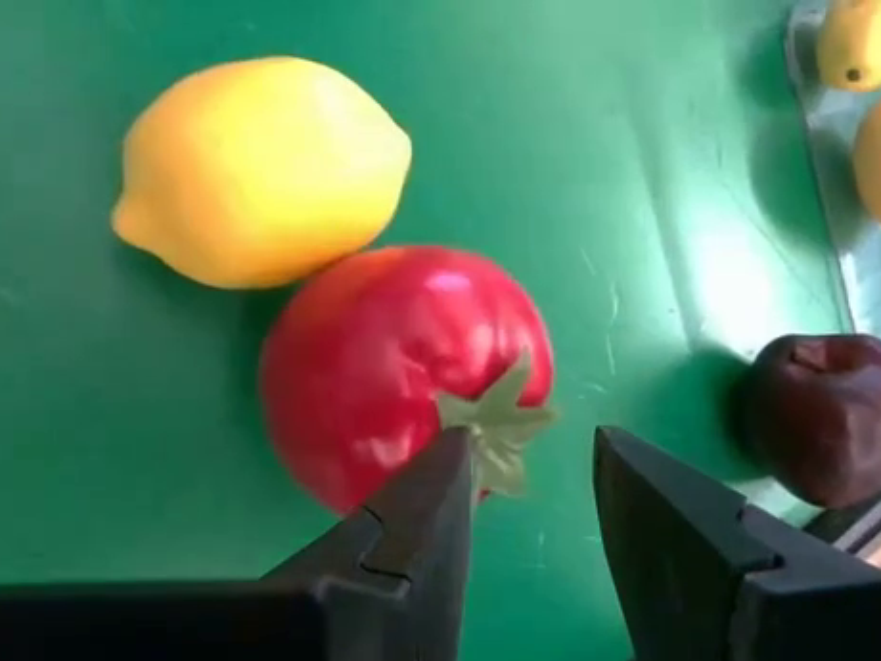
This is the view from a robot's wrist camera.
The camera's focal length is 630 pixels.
1. what sideways move puts the gripper in line with the bright red fruit in millimetres? Format: JSON Use signs: + is right.
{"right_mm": -27}
2. Is the gripper pointing at the lemon located at (267, 150) tightly enough, meaning within 46 mm? Format: JSON
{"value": false}
3. How far must you still advance to be level with the bright red fruit in millimetres? Format: JSON
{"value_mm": 24}
